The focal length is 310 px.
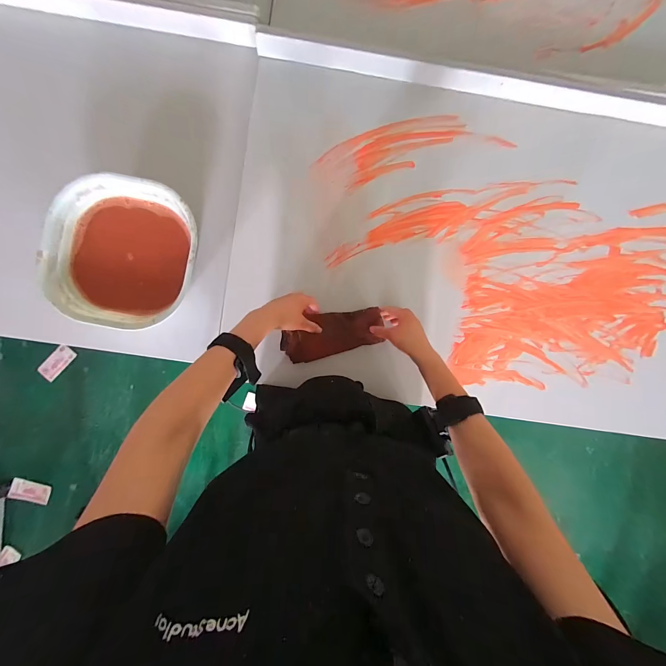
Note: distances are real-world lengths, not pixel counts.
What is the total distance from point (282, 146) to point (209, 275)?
269mm

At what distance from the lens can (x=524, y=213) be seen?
1.911 feet

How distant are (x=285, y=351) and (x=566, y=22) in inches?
32.88

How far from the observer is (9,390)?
48.49 inches

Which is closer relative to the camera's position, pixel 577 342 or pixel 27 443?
pixel 577 342

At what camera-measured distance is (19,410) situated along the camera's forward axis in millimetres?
1240

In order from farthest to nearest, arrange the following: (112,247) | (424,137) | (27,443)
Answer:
(27,443)
(424,137)
(112,247)

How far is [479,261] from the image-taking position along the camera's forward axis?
58.4cm

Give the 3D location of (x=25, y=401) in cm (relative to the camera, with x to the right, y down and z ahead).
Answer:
(-124.5, 27.8, 123.9)

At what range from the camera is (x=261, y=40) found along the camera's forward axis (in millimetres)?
523

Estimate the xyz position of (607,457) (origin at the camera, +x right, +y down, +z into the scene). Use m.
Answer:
(1.160, 0.525, 1.291)

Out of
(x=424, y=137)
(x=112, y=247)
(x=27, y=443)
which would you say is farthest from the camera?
(x=27, y=443)

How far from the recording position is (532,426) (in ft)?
4.609

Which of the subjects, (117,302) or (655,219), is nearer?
(117,302)

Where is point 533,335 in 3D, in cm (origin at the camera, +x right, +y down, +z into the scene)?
(38.7, 0.5, 58.9)

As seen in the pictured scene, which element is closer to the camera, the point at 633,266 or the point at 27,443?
the point at 633,266

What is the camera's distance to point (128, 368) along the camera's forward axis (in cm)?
128.8

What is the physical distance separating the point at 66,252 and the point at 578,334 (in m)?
0.930

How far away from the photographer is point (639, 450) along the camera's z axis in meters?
1.225

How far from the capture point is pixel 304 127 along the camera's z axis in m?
0.555

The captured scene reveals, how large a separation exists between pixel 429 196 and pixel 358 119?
192 mm

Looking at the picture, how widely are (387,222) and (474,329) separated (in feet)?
0.864

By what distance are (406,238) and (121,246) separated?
49.6 centimetres
